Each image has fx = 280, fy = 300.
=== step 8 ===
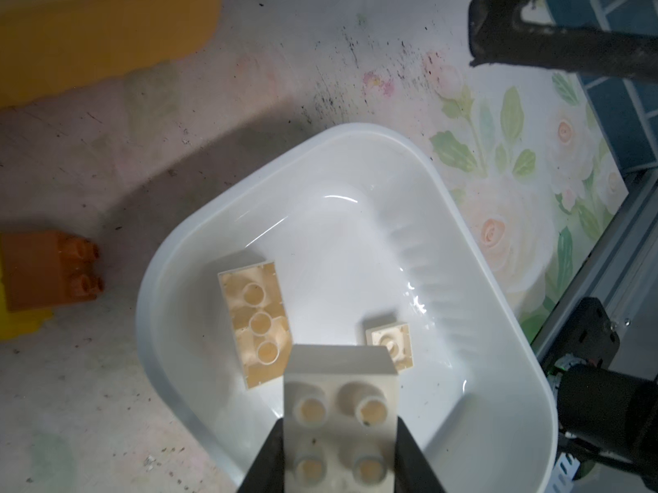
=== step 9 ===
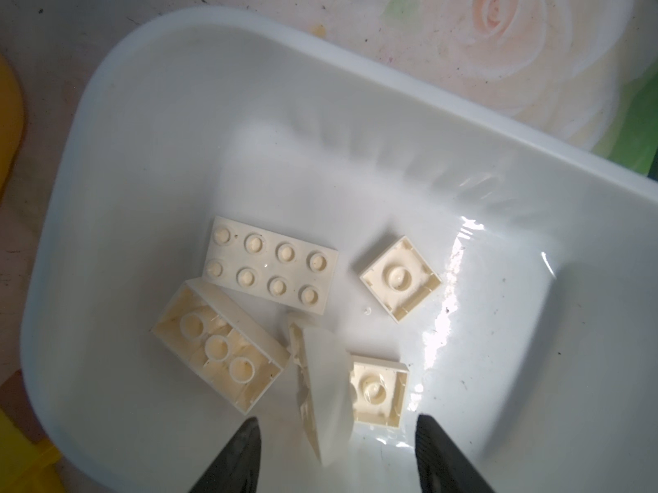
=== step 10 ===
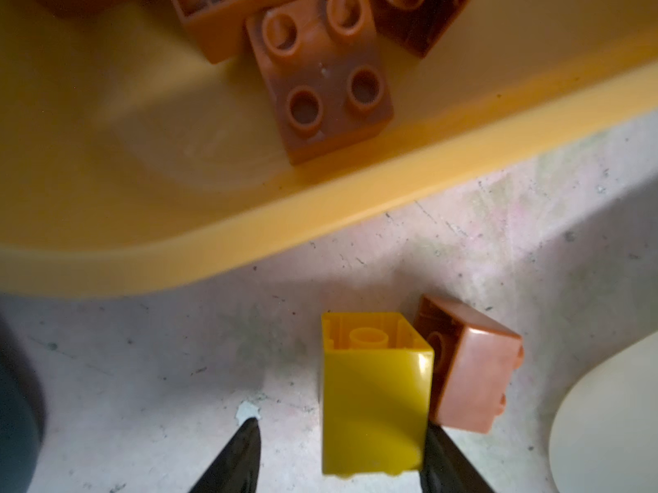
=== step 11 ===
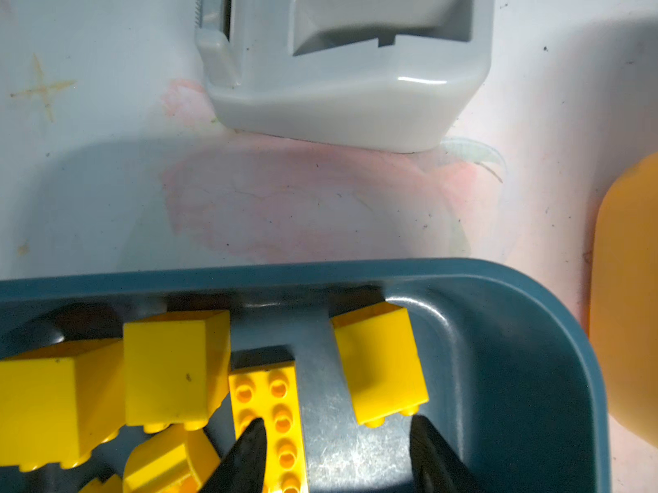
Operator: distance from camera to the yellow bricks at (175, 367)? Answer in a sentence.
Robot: It's roughly 112 mm from the lens.
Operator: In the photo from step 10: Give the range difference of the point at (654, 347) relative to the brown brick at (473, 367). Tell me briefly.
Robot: By about 30 mm.
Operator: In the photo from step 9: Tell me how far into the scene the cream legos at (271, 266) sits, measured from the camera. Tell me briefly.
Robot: About 137 mm.
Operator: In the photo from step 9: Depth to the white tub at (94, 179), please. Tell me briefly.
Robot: Estimated at 103 mm.
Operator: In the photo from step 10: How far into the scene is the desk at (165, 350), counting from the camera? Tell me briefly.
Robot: 102 mm from the camera.
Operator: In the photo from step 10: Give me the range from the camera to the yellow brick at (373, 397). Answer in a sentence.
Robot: It's roughly 76 mm from the lens.
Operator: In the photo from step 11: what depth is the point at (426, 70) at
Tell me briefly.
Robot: Approximately 102 mm.
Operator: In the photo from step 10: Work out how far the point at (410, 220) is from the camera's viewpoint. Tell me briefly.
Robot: Maybe 102 mm.
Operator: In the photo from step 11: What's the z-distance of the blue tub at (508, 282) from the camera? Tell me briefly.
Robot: Roughly 82 mm.
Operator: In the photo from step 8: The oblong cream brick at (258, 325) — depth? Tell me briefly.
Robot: Roughly 155 mm.
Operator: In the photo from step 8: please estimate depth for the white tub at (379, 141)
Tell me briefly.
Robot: Close to 138 mm.
